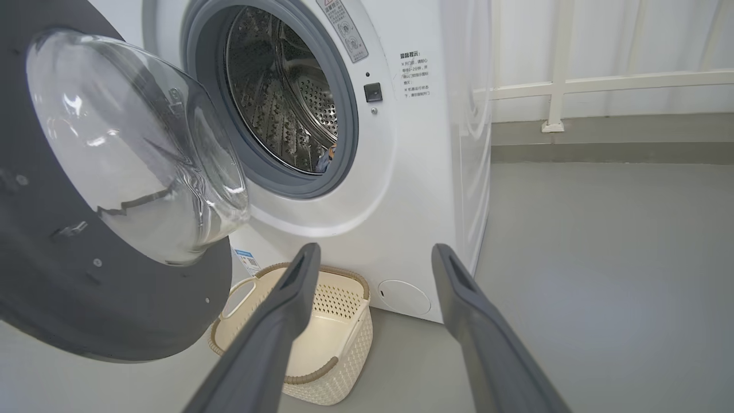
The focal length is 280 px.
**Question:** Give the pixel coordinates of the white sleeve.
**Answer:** not visible

**Question:** How distant is the spot at (555, 252) from the machine at pixel (413, 172)? No need to be exact.
**Answer:** 50 cm

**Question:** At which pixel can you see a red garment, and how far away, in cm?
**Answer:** not in this picture

**Question:** Give me the depth of the spot at (648, 24). No need to be exact.
**Answer:** 78 cm

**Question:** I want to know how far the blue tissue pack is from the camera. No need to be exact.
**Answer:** can't see any blue tissue pack

**Question:** Give a pixel on the basket, and its distance along the optical axis in cm.
**Answer:** (338, 321), 62 cm

